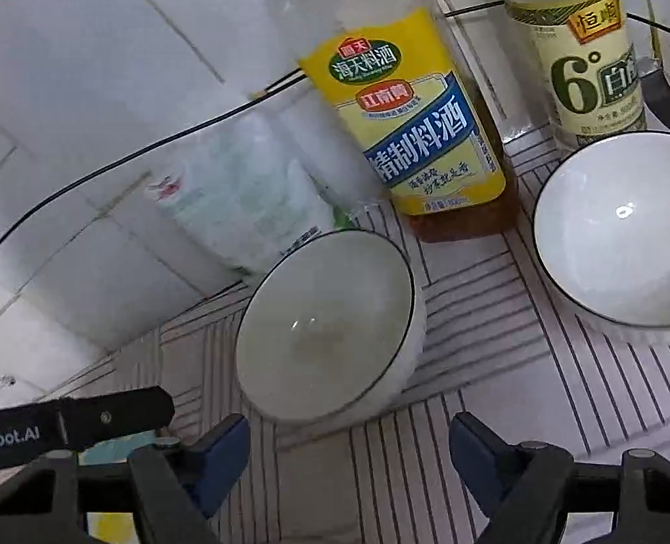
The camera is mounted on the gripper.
<question>Along the viewing direction, how far away is the smaller bowl located at (646,230) in millimetres? Roughly is fine.</question>
<answer>About 236 mm.</answer>
<question>In terms of distance from the camera, by what margin does the point at (110,221) exceed the large bowl located at (328,322) in millimetres? Roughly is fine.</question>
<answer>About 64 mm.</answer>
<question>How far away does the point at (263,70) sit from the point where this was shot in millimetres? Roughly is fine.</question>
<answer>About 306 mm.</answer>
<question>please estimate depth for the point at (143,273)
(Unit: millimetres) Roughly is fine.</question>
<answer>About 423 mm.</answer>
